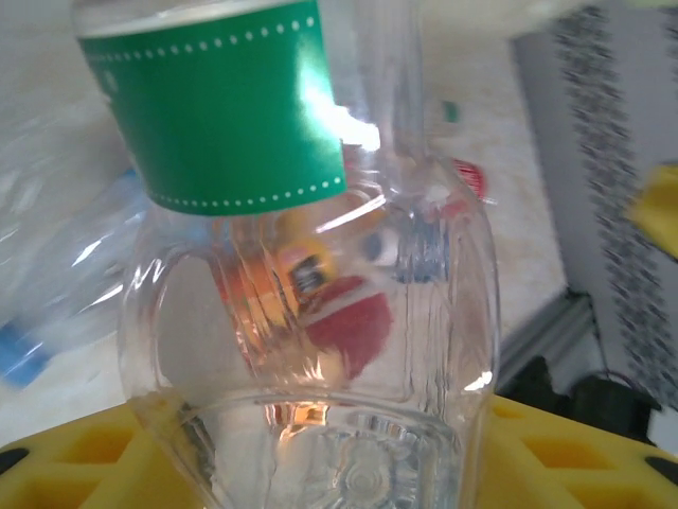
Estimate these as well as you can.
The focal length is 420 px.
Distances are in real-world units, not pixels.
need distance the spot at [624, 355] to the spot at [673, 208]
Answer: approximately 0.620 m
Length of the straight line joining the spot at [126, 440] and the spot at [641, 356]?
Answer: approximately 0.845 m
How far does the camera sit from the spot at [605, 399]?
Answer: approximately 0.444 m
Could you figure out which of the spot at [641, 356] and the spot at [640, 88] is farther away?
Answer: the spot at [641, 356]
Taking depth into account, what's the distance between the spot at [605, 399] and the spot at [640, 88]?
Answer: approximately 0.450 m
